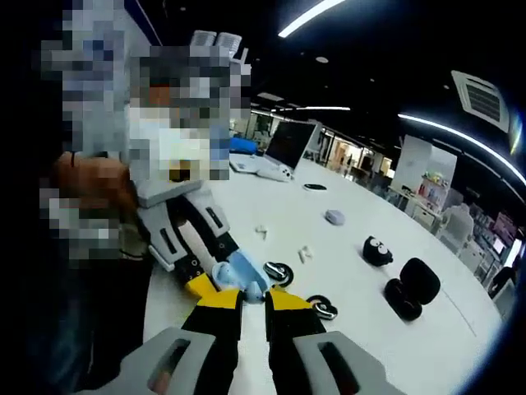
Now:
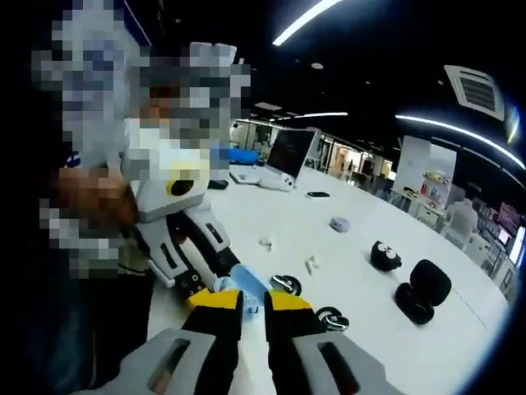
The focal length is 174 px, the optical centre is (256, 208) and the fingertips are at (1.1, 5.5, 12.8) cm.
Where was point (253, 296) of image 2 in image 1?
[248, 282]
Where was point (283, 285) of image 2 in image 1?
[276, 271]
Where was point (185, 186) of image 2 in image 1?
[185, 173]
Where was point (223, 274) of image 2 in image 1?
[222, 259]
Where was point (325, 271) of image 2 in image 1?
[318, 261]
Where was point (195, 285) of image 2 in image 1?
[194, 270]
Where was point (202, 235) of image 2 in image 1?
[202, 219]
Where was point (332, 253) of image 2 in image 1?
[325, 245]
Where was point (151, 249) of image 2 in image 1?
[151, 234]
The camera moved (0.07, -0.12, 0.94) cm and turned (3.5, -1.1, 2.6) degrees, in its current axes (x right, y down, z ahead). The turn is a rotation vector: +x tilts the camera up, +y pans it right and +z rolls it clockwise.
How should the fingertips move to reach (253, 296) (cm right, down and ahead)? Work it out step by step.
Same point in image 1: (248, 282)
Lens distortion: small
Without the rotation = (248, 282) rotated by (-3.5, 1.1, -2.6) degrees = (255, 295)
Shift in x = 255 − 253 = 2 px, too small to triangulate
Estimated depth ≈ 13.7 cm
Right of the camera ≈ -0.3 cm
Down from the camera ≈ 7.6 cm
From the fingertips = (right, down, depth) − fingertips = (-0.3, 7.6, 13.7) − (1.1, 5.5, 12.8) = (-1.4, 2.1, 0.9) cm
Between the fingers? no
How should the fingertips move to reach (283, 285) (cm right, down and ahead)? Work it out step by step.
Same point in image 1: (276, 271)
Lens distortion: small
Without the rotation = (276, 271) rotated by (-3.5, 1.1, -2.6) degrees = (283, 282)
Shift in y = 282 − 285 = -3 px, too small to triangulate
Estimated depth ≈ 19.3 cm
Right of the camera ≈ 3.2 cm
Down from the camera ≈ 9.2 cm
From the fingertips = (right, down, depth) − fingertips = (3.2, 9.2, 19.3) − (1.1, 5.5, 12.8) = (2.1, 3.7, 6.5) cm
Between the fingers? no
